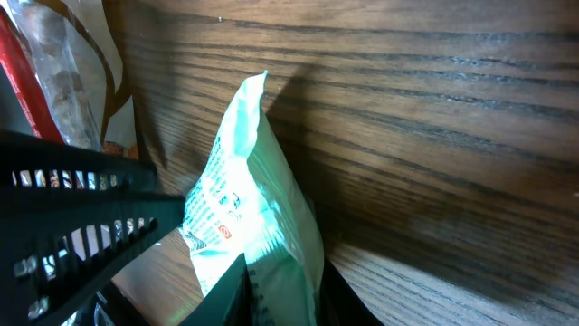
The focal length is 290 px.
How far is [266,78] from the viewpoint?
98 mm

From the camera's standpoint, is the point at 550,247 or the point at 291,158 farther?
the point at 291,158

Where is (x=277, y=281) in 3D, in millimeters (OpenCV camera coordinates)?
(-3, 33, 82)

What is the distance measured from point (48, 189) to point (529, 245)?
0.477ft

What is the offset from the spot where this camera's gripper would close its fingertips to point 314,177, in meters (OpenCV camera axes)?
(0.010, -0.030, 0.006)

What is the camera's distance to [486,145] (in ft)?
0.213

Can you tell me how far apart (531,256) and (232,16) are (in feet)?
0.353

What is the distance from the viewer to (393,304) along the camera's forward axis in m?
0.099

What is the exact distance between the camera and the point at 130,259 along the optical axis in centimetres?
13.2

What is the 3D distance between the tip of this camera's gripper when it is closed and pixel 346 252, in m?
0.023

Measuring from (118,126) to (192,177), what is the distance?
5.6cm

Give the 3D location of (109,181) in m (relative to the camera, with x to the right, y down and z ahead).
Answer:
(-0.093, 0.010, 0.152)

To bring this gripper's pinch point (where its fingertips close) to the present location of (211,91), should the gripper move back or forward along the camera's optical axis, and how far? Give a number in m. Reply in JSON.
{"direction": "forward", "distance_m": 0.025}

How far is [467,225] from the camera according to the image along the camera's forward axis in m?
0.074

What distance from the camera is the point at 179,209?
0.145 metres

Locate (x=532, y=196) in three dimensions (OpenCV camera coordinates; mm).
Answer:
(53, 7, 63)

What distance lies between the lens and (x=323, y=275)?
77 mm

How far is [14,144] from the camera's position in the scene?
0.392 feet

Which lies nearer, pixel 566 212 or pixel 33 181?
pixel 566 212

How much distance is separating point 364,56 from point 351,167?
0.032 metres

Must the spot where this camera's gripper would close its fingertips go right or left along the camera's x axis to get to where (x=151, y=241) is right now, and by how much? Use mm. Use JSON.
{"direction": "left", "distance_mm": 64}

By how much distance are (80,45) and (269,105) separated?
0.396 feet

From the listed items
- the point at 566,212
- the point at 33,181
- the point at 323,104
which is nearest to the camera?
the point at 566,212

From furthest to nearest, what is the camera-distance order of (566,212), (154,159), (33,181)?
(154,159), (33,181), (566,212)

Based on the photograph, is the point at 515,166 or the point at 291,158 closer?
the point at 515,166

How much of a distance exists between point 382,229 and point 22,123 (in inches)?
18.34

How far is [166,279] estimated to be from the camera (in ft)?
0.823
